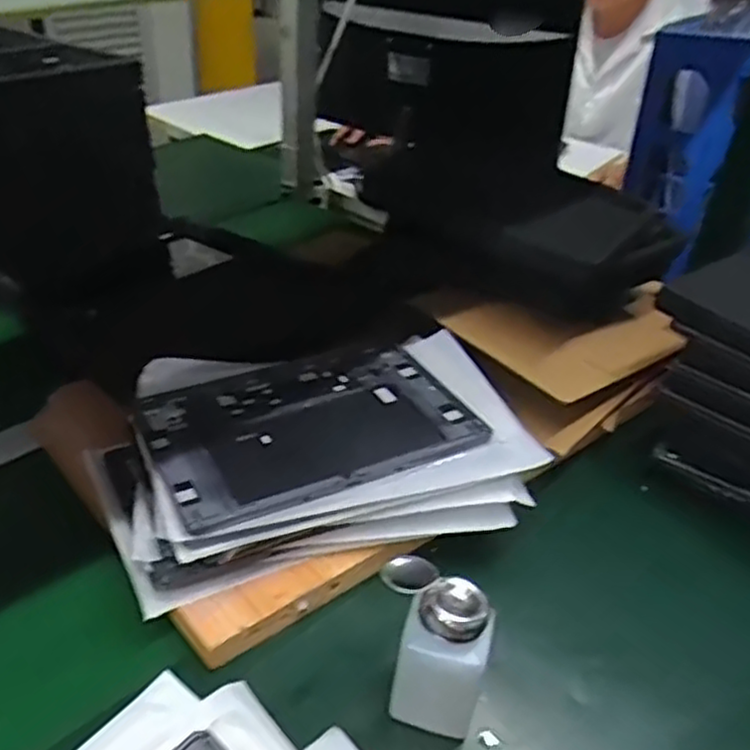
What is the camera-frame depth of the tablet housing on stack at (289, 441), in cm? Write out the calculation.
Edges: (155, 470), (440, 382)
True size across the line of sight ≈ 24.5 cm
Apparent size = √((440 - 155)² + (470 - 382)²) = 298 px
Focal length ≈ 750 px
Distance = focal length × true size / apparent size = 750 × 24.5 / 298 = 61.7 cm
